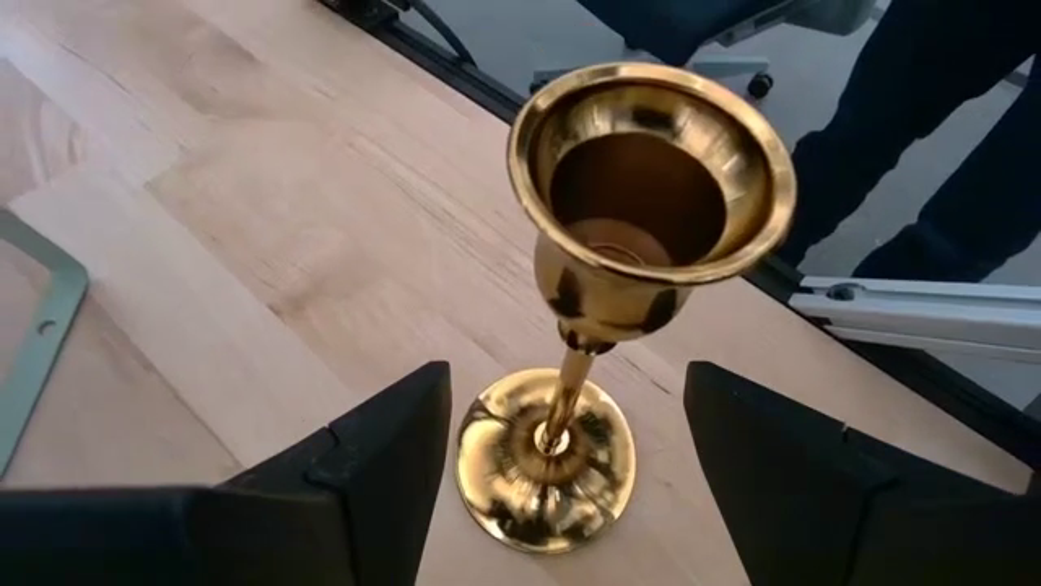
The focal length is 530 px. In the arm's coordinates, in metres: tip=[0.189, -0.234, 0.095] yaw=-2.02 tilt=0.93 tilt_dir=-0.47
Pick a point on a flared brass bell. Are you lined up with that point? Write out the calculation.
Flared brass bell: pixel (653, 176)
Going straight down, the gripper lands at: (573, 390)
Error right in the picture ≈ 0.008 m
Error up in the picture ≈ 0.012 m
Picture right, in the arm's axes = (cos(yaw), sin(yaw)) = (cos(-2.02), sin(-2.02)) = (-0.434, -0.901)
Picture up, in the arm's axes = (-sin(yaw), cos(yaw)) = (0.901, -0.434)
Move = error right * picture right + error up * picture up = 0.008 * (-0.434, -0.901) + 0.012 * (0.901, -0.434) = (0.007, -0.012) m
Goal = tip + move = (0.189, -0.234) + (0.007, -0.012) = (0.196, -0.246) m
Distance to move = sqrt(0.007^2 + (-0.012)^2) = 0.014 m
Lined up (within 0.02 m)? 0.014 < 0.02, so yes
